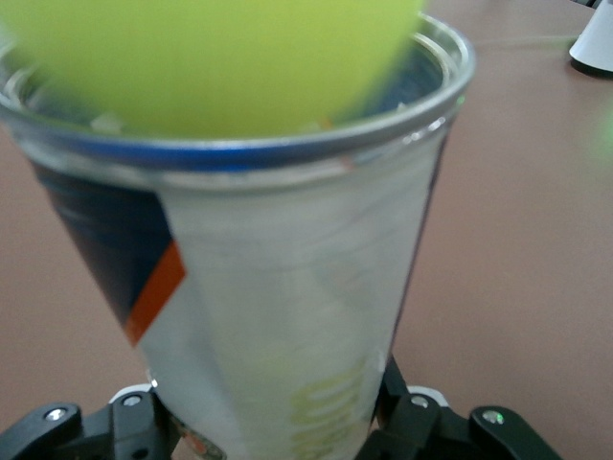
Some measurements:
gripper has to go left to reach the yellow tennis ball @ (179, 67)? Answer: Yes
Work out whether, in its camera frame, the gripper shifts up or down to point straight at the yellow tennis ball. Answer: up
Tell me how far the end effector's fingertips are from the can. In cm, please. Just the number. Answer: 10.7
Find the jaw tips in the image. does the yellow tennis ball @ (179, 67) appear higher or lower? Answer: Higher
